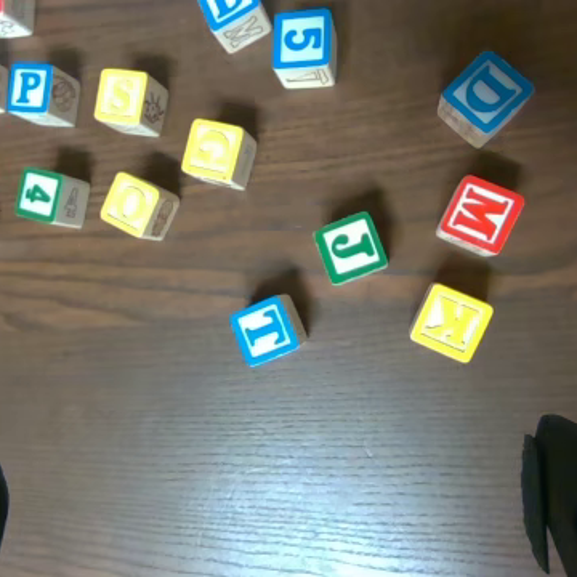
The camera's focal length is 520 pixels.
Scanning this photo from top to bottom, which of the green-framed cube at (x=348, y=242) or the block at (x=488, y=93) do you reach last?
the green-framed cube
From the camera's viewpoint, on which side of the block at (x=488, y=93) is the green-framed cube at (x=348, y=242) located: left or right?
left
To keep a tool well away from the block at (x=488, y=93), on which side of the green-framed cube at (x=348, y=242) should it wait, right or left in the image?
left
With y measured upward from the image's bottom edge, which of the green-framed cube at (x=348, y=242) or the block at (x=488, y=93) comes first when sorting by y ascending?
the green-framed cube
